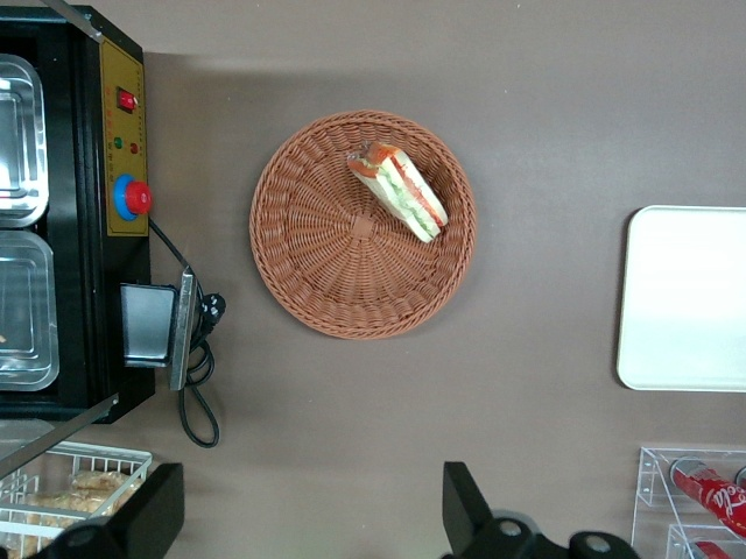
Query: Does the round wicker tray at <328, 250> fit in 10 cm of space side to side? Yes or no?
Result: No
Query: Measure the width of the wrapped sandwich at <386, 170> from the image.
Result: 5.4 cm
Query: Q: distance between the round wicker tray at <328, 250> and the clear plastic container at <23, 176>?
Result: 37.2 cm
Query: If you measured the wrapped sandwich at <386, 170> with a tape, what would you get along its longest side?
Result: 14.4 cm
